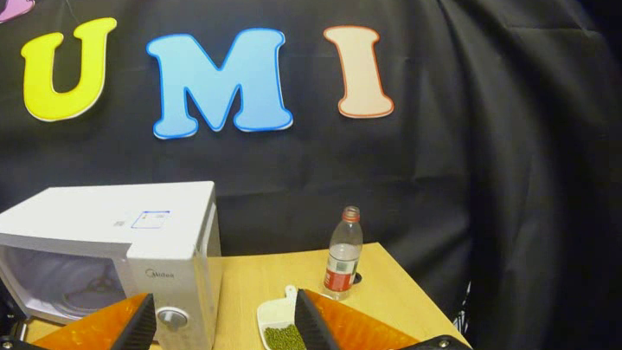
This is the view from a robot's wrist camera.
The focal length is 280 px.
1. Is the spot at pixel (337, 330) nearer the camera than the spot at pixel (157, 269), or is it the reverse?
the spot at pixel (337, 330)
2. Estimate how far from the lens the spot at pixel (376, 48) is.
710 mm
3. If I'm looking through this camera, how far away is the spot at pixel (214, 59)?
590 mm
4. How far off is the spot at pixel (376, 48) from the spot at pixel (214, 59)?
455 mm
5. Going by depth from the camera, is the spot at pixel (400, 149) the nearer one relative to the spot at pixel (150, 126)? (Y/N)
N
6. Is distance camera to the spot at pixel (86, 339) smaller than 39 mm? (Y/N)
N
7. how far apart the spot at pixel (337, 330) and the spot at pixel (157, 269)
240 mm
